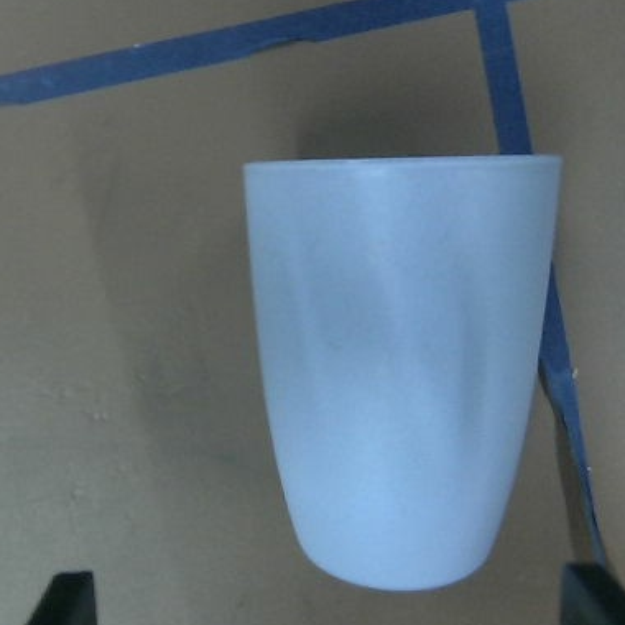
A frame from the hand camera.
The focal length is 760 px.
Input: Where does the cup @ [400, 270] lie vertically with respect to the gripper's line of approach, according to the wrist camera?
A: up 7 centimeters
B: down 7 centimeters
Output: A
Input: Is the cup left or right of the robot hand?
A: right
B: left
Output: A
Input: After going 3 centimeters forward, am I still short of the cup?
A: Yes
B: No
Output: B
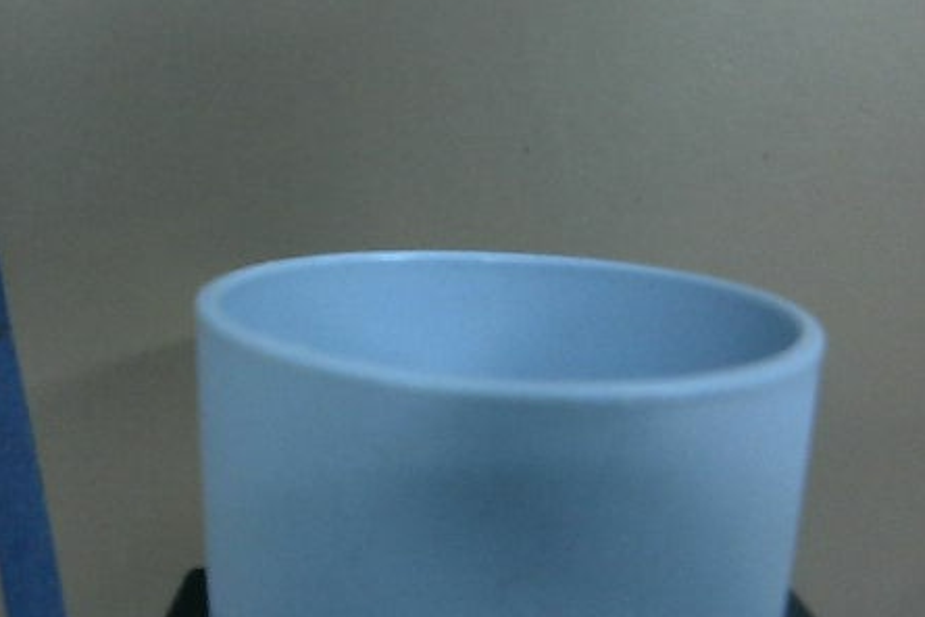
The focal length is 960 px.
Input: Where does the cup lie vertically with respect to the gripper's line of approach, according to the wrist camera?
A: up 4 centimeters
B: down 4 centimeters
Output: A
